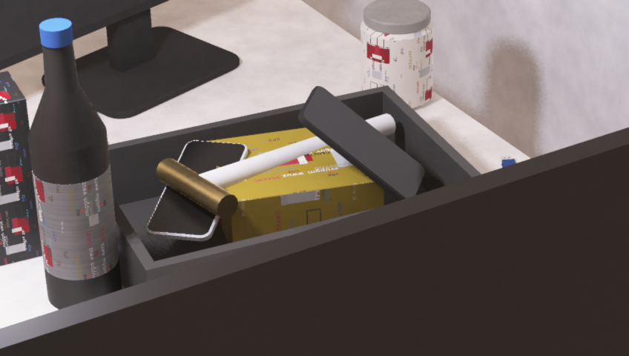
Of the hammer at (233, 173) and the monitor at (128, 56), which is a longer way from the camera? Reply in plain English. Looks like the monitor.
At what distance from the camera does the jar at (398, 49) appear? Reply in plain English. It's about 1.94 metres away.
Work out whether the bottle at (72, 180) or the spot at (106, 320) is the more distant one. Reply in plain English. the bottle at (72, 180)
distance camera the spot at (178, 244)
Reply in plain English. It's about 1.73 metres away.
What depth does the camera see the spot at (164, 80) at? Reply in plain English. That's 2.06 metres.
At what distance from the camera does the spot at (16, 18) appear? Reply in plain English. That's 1.91 metres.
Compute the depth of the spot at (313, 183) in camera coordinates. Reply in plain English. 1.70 metres.
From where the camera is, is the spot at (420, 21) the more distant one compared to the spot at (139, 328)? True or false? True.
